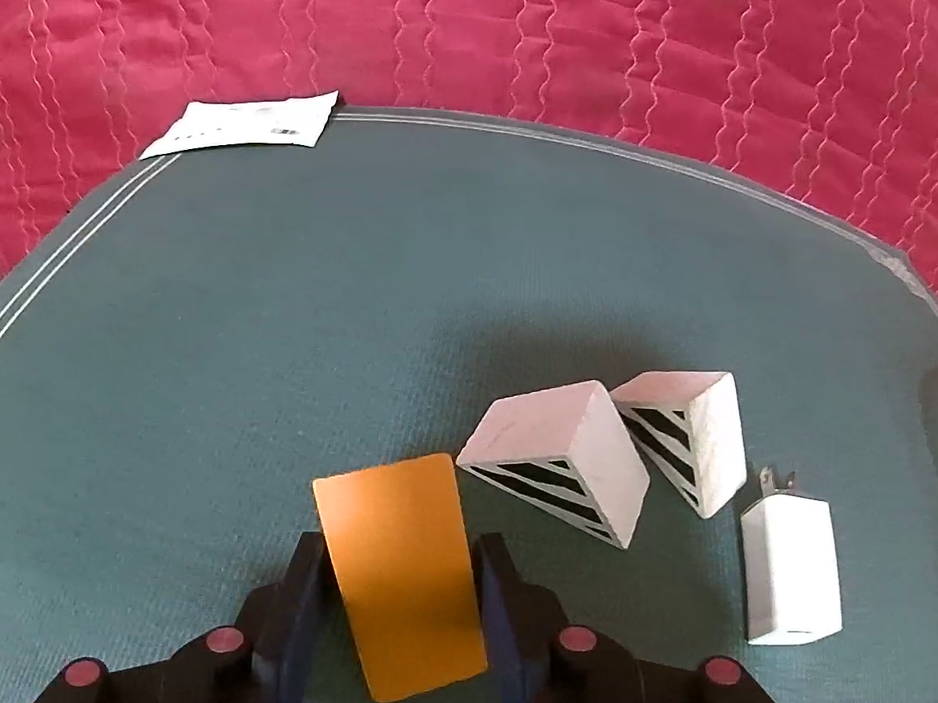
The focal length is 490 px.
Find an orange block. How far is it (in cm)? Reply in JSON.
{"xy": [391, 520], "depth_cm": 10.1}
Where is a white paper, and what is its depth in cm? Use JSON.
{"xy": [297, 123], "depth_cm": 32.5}
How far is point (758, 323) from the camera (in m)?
0.205
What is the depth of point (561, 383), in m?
0.172
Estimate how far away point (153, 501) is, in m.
0.137
